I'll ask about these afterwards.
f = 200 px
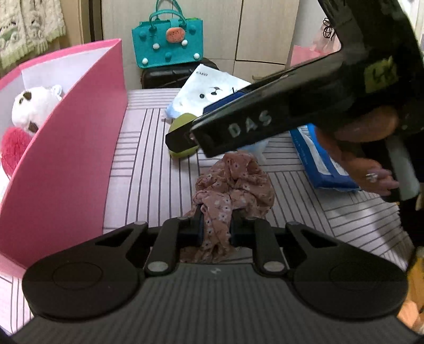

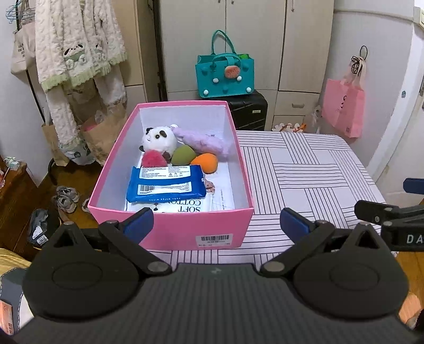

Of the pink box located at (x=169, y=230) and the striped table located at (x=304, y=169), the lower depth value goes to the pink box.
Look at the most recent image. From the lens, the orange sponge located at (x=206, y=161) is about 39.4 cm away.
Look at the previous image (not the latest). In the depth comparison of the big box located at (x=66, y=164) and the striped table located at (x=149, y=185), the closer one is the big box.
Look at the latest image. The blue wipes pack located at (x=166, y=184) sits 33.2 cm from the camera.
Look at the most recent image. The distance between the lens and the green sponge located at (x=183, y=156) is 41.2 cm.
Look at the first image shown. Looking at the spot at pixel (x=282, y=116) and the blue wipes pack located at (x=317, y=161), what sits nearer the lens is the spot at pixel (x=282, y=116).
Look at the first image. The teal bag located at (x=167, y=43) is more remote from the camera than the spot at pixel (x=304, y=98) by 63.8 cm.
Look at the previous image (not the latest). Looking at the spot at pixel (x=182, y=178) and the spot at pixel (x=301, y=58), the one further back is the spot at pixel (x=301, y=58).
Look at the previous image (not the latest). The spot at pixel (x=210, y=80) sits 25.3 cm from the camera.
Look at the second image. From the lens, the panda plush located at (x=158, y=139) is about 38.3 cm away.
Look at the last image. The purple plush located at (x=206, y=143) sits 38.7 cm from the camera.
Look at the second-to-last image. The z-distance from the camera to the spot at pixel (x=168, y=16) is 74.9 cm.
